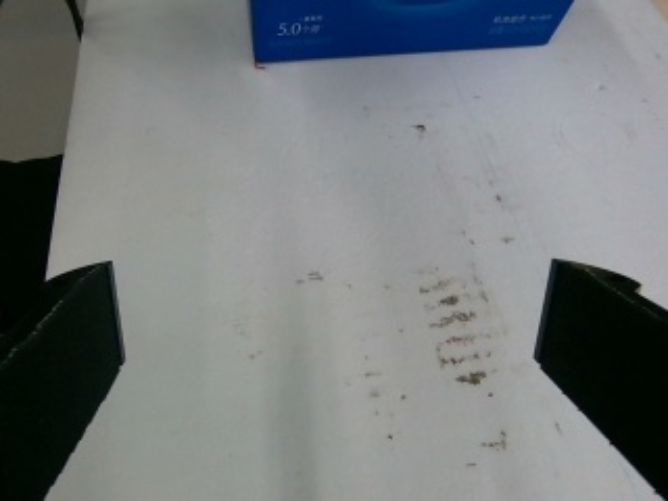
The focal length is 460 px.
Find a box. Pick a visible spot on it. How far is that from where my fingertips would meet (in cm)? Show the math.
Where the fingertips would meet: at (315, 276), depth ≈ 11.2 cm
Box: at (406, 26), depth ≈ 34.7 cm
Ahead = object depth − fingertip depth = 34.7 − 11.2 = 23.5 cm
Right of the fingertips ≈ 8.9 cm
Down from the fingertips ≈ -17.8 cm
Distance = √(ahead² + right² + down²) = √(23.5² + 8.9² + (-17.8)²) = 30.8 cm
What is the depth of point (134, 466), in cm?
22.5
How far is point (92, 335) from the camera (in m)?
0.09
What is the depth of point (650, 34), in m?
0.38
